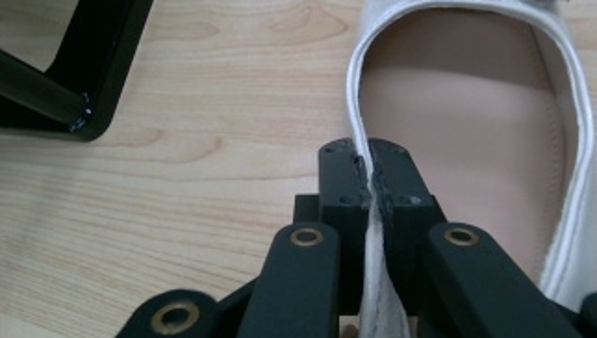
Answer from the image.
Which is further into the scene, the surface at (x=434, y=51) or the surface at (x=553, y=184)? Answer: surface at (x=434, y=51)
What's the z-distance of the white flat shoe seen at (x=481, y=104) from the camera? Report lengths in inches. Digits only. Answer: 5.7
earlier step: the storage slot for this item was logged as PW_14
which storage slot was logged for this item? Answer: PW_14
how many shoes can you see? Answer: just one
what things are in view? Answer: a white shoe, black gripper fingers, a wood-grain surface and part of a black frame
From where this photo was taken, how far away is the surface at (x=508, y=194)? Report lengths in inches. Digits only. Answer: 5.4
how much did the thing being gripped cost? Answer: can't tell from the photo
